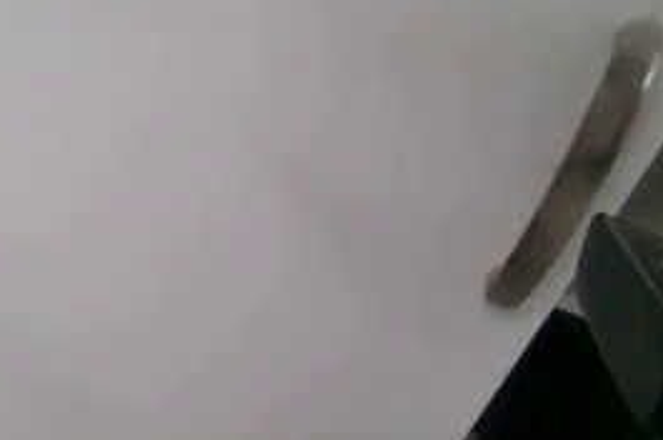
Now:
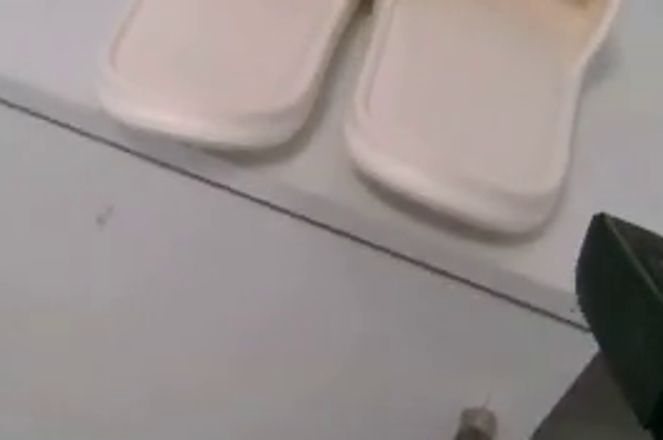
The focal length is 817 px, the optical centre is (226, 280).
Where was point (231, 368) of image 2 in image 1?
[262, 46]
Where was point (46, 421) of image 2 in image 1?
[11, 213]
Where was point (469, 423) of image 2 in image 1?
[625, 49]
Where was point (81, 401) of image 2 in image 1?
[54, 165]
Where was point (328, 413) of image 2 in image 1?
[403, 98]
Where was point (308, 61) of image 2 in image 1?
out of view
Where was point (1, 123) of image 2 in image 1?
out of view
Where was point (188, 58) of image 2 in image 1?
out of view
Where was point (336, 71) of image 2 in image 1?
out of view
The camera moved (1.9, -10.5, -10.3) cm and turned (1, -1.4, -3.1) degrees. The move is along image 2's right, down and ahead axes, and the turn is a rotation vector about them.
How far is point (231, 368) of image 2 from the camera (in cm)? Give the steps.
Same point in image 1: (262, 46)
Lens distortion: small
Corrected for the turn = (262, 46) rotated by (-1, 1.4, 3.1) degrees = (294, 64)
Shift in y = 64 − 368 = -304 px
Pixels from centre = 64 − 280 = -216 px
Depth = (focal length × move down − pixels from centre × move ahead) ÷ shift = (817 × (-10.5) − (-216) × (-10.3)) ÷ (-304) = (-8578.5 − 2224.8) ÷ (-304) = -10803.3 ÷ (-304) = 35.5 cm
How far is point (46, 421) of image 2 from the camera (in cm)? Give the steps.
Same point in image 1: (11, 213)
Lens distortion: small
Corrected for the turn = (11, 213) rotated by (-1, 1.4, 3.1) degrees = (36, 217)
Shift in y = 217 − 421 = -204 px
Pixels from centre = 217 − 280 = -63 px
Depth = (focal length × move down − pixels from centre × move ahead) ÷ shift = (817 × (-10.5) − (-63) × (-10.3)) ÷ (-204) = (-8578.5 − 648.9) ÷ (-204) = -9227.4 ÷ (-204) = 45.2 cm
